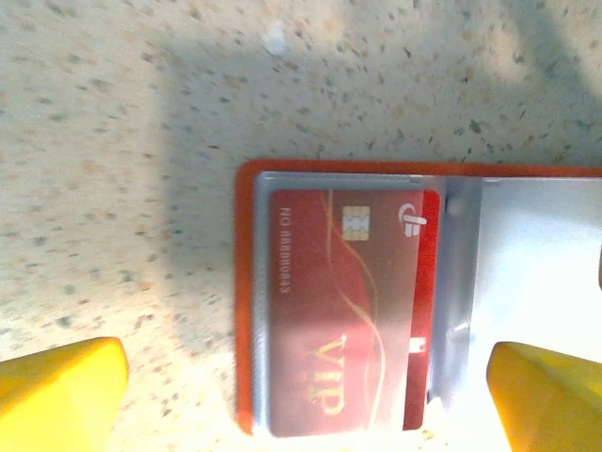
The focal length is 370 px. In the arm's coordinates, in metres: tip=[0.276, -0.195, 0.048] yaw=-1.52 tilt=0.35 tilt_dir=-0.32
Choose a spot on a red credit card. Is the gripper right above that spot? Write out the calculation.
Red credit card: at (343, 312)
Going straight down, the gripper lands at: (295, 319)
Error right in the image ≈ 0.016 m
Error up in the image ≈ 0.002 m
Image right, in the arm's axes = (cos(yaw), sin(yaw)) = (cos(-1.52), sin(-1.52)) = (0.051, -0.999)
Image up, in the arm's axes = (-sin(yaw), cos(yaw)) = (0.999, 0.051)
Move = error right × image right + error up × image up = 0.016 × (0.051, -0.999) + 0.002 × (0.999, 0.051) = (0.003, -0.016) m
New position = tip + move = (0.276, -0.195) + (0.003, -0.016) = (0.279, -0.211) m
Distance to move = √(0.003² + (-0.016)²) = 0.016 m
Lined up (within 0.02 m)? 0.016 < 0.02, so yes
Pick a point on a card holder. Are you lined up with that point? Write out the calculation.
Card holder: at (243, 301)
Going straight down, the gripper lands at: (295, 319)
Error right in the image ≈ -0.017 m
Error up in the image ≈ 0.003 m
Image right, in the arm's axes = (cos(yaw), sin(yaw)) = (cos(-1.52), sin(-1.52)) = (0.051, -0.999)
Image up, in the arm's axes = (-sin(yaw), cos(yaw)) = (0.999, 0.051)
Move = error right × image right + error up × image up = -0.017 × (0.051, -0.999) + 0.003 × (0.999, 0.051) = (0.002, 0.017) m
New position = tip + move = (0.276, -0.195) + (0.002, 0.017) = (0.278, -0.178) m
Distance to move = √(0.002² + 0.017²) = 0.017 m
Lined up (within 0.02 m)? 0.017 < 0.02, so yes
